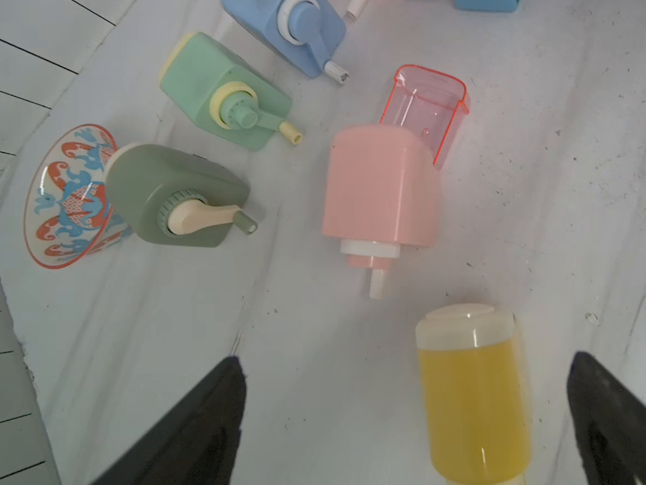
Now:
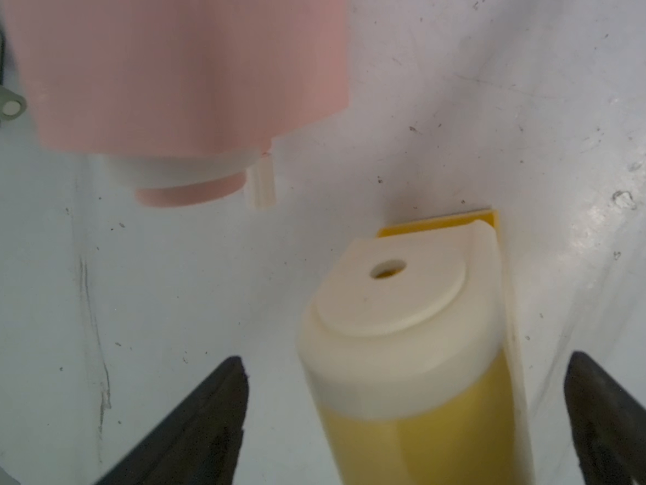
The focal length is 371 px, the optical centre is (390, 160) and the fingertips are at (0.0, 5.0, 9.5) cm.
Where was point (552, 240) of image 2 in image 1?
[552, 338]
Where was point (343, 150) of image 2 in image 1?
[427, 273]
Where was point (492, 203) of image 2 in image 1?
[514, 312]
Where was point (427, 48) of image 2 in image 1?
[478, 222]
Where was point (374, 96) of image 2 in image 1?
[448, 244]
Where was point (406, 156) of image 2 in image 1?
[464, 280]
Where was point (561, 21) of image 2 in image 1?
[548, 215]
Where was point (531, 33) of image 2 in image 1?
[533, 219]
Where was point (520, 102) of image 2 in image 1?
[529, 255]
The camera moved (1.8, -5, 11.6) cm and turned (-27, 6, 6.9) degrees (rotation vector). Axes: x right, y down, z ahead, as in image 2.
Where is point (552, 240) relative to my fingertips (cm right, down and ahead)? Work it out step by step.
Match in image 1: (552, 338)
Lens distortion: small, but non-square pixels can throw off triangulation
Depth ~ 13.6 cm
Right of the camera ~ 5.9 cm
Down from the camera ~ 2.7 cm
Offset = (right, down, depth) - fingertips = (5.9, 2.7, 13.6) - (0.0, 5.0, 9.5) = (5.9, -2.3, 4.1) cm
Between the fingers? no
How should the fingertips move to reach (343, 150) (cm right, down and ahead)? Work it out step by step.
Match in image 1: (427, 273)
Lens distortion: small, but non-square pixels can throw off triangulation
Depth ~ 14.6 cm
Right of the camera = (x - centre x) * depth / focal length = (343 - 390) * 14.6 / 371 = -1.8 cm
Down from the camera = (y - centre y) * depth / focal length = (150 - 160) * 14.6 / 371 = -0.4 cm
Offset = (right, down, depth) - fingertips = (-1.8, -0.4, 14.6) - (0.0, 5.0, 9.5) = (-1.8, -5.4, 5.1) cm
Between the fingers? no
